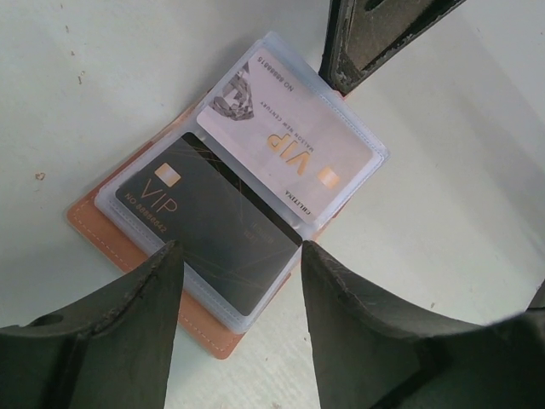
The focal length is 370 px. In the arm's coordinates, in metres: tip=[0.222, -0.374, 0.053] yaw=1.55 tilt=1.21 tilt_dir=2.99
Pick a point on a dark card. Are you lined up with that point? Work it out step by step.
Dark card: at (186, 195)
Where the gripper would land if it went straight down: (220, 261)
Gap right in the picture ≈ -0.018 m
Gap up in the picture ≈ 0.032 m
Picture right, in the arm's axes = (cos(yaw), sin(yaw)) = (cos(1.55), sin(1.55)) = (0.021, 1.000)
Picture up, in the arm's axes = (-sin(yaw), cos(yaw)) = (-1.000, 0.021)
Move = gap right · picture right + gap up · picture up = -0.018 · (0.021, 1.000) + 0.032 · (-1.000, 0.021) = (-0.032, -0.017) m
New position = tip + move = (0.222, -0.374) + (-0.032, -0.017) = (0.190, -0.391) m
Length of the move = √((-0.032)² + (-0.017)²) = 0.036 m
Lined up (within 0.02 m)? 0.036 ≥ 0.02, so no
